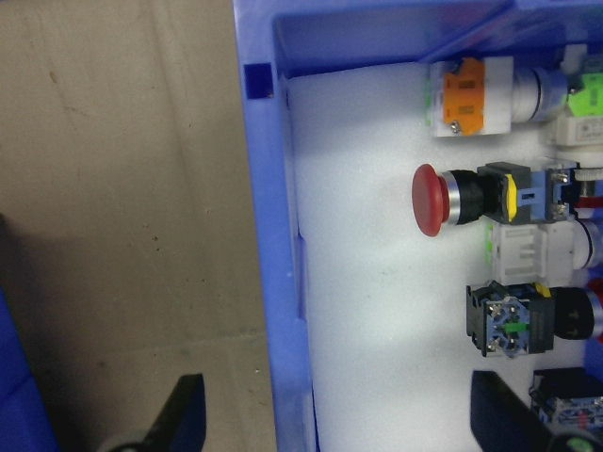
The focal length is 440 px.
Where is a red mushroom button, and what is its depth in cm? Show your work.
Location: (429, 197)
Edge pixels: (425, 164), (434, 237)
Apparent size = √((434 − 425)² + (237 − 164)²) = 74 px
True size ≈ 3.9 cm
Distance = focal length × true size / apparent size = 440 × 3.9 / 74 = 23.2 cm
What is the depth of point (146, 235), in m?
0.283
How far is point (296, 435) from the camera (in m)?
0.171
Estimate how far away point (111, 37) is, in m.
0.257
